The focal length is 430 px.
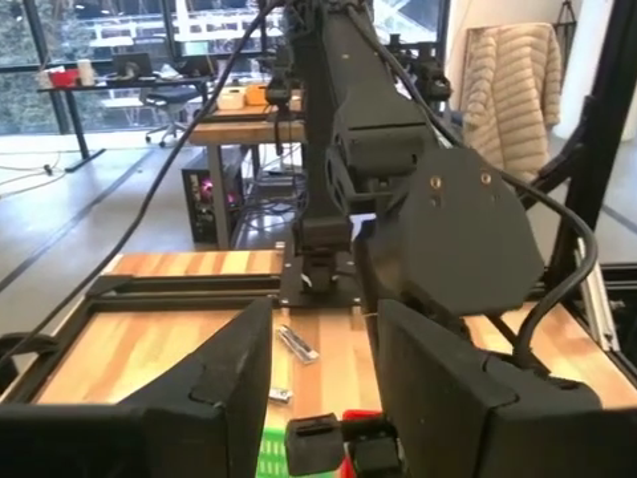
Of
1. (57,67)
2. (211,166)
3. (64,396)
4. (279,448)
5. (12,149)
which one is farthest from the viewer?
(12,149)

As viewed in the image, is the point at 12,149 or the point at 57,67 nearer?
the point at 57,67

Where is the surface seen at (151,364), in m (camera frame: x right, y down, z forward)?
(-0.224, 0.168, 0.561)

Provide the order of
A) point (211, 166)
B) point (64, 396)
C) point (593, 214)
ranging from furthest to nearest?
point (211, 166) → point (593, 214) → point (64, 396)

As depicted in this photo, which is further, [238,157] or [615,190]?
[615,190]

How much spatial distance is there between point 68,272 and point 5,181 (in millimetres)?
2143

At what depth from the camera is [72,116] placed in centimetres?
426.6

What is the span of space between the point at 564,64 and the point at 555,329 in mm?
3901

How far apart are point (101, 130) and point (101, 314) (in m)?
4.622

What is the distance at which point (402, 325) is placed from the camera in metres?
0.090

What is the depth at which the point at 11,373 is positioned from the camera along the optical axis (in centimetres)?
55.3

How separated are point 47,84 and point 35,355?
13.872ft

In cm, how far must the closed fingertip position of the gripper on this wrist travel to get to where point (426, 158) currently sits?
11.7

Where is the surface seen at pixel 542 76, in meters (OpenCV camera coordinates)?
(1.412, -1.031, 2.806)

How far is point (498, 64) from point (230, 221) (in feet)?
6.333

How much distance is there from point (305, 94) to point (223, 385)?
1.519 feet

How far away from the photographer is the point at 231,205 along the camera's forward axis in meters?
2.460

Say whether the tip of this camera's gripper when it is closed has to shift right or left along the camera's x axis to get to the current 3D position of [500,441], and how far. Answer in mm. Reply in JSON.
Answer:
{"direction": "right", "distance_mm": 21}

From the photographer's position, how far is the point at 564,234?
0.625 m

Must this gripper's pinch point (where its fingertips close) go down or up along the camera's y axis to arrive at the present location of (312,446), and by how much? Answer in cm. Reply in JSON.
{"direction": "down", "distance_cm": 9.7}

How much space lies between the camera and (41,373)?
52.9 cm

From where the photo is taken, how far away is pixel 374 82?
0.316 metres

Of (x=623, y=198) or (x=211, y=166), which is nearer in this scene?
(x=211, y=166)

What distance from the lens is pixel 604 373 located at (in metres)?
0.536

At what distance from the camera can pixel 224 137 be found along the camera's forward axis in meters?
1.803

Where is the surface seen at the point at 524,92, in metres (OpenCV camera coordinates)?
(1.262, -0.901, 2.714)

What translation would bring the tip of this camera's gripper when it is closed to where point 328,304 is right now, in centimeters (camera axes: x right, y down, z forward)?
(1.1, 7.9, 54.3)
